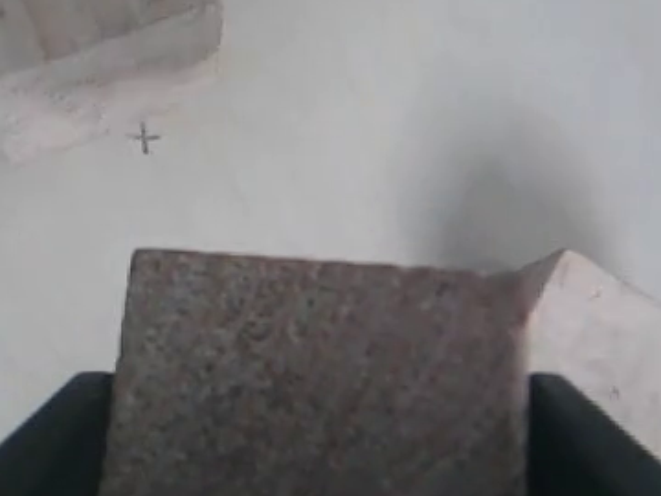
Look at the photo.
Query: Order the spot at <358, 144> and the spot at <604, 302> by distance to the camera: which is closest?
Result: the spot at <604, 302>
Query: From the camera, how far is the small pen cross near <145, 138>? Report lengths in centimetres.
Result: 25.0 centimeters
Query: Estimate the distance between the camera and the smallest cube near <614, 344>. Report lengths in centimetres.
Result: 22.0 centimeters
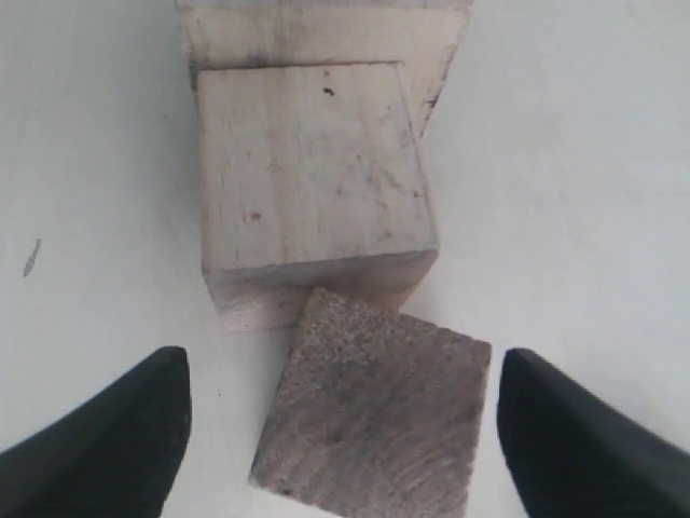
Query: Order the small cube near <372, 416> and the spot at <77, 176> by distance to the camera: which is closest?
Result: the small cube near <372, 416>
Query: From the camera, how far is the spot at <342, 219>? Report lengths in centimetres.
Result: 12.8 centimeters
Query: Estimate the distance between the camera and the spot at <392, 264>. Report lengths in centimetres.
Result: 13.2 centimeters
